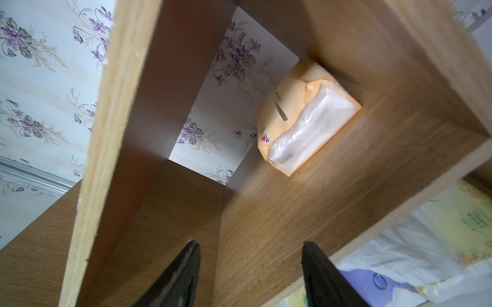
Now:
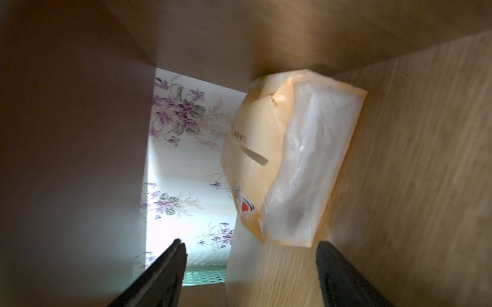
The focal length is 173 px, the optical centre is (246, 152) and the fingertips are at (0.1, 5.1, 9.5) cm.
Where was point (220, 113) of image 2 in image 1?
[267, 70]
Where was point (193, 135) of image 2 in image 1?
[237, 80]
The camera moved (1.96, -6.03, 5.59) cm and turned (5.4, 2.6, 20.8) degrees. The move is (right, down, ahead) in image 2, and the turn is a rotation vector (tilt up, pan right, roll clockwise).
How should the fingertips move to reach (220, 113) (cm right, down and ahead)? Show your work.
In image 1: (267, 70)
Lens distortion: small, but non-square pixels can throw off triangulation
Depth by eye ≈ 31.4 cm
Right of the camera ≈ -4.7 cm
Down from the camera ≈ -6.7 cm
From the fingertips = (right, down, depth) - fingertips = (-4.7, -6.7, 31.4) - (0.1, 5.1, 9.5) = (-4.8, -11.8, 21.9) cm
Between the fingers? no
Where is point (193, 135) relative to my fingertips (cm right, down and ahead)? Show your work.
In image 1: (237, 80)
Lens distortion: small, but non-square pixels can throw off triangulation
Depth by eye ≈ 32.6 cm
Right of the camera = (x - centre x) × depth / focal length = (193 - 246) × 32.6 / 173 = -10.0 cm
Down from the camera = (y - centre y) × depth / focal length = (135 - 152) × 32.6 / 173 = -3.2 cm
From the fingertips = (right, down, depth) - fingertips = (-10.0, -3.2, 32.6) - (0.1, 5.1, 9.5) = (-10.1, -8.3, 23.1) cm
Between the fingers? no
